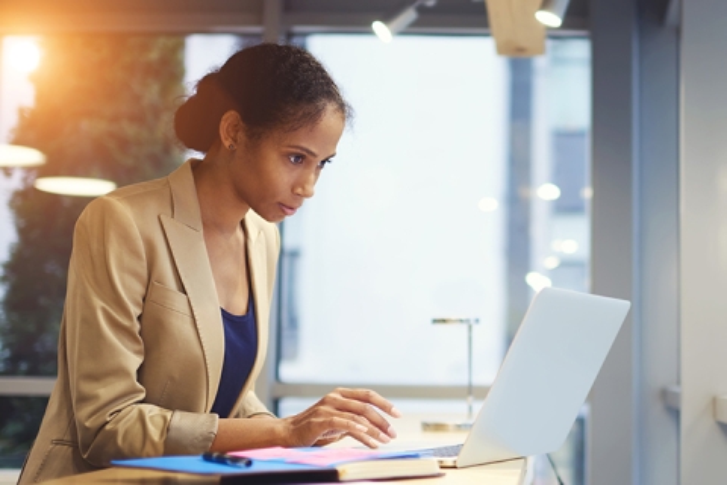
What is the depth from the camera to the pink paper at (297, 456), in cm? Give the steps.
Edges: (228, 453), (384, 454)
Actual span across the line of sight ≈ 23.8 cm
Apparent span = sqrt((384 - 228)^2 + (454 - 453)^2) = 156 px
Focal length ≈ 830 px
Distance = focal length * actual span / apparent span = 830 * 23.8 / 156 = 126.6 cm
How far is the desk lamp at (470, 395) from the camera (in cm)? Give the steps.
Edges: (453, 318), (446, 431)
Actual span across the line of sight ≈ 31.3 cm
Apparent span = sqrt((453 - 446)^2 + (431 - 318)^2) = 113 px
Distance = focal length * actual span / apparent span = 830 * 31.3 / 113 = 229.9 cm
